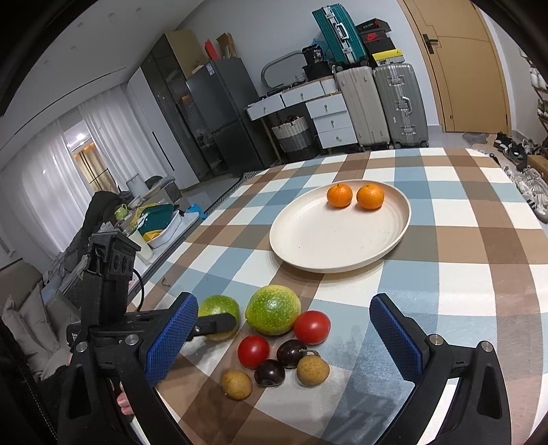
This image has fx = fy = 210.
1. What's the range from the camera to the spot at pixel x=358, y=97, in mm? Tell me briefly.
The range from the camera to the spot at pixel x=358, y=97 is 1359 mm.
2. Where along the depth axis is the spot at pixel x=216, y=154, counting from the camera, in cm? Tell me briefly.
The spot at pixel x=216, y=154 lies at roughly 257.6 cm from the camera.
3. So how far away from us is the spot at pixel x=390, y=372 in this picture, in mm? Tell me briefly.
The camera is separated from the spot at pixel x=390, y=372 by 127 mm.
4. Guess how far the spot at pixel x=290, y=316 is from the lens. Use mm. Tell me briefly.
The estimated depth of the spot at pixel x=290, y=316 from the camera is 178 mm.
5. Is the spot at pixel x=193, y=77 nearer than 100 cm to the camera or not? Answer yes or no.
no
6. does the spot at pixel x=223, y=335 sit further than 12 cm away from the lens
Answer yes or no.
yes
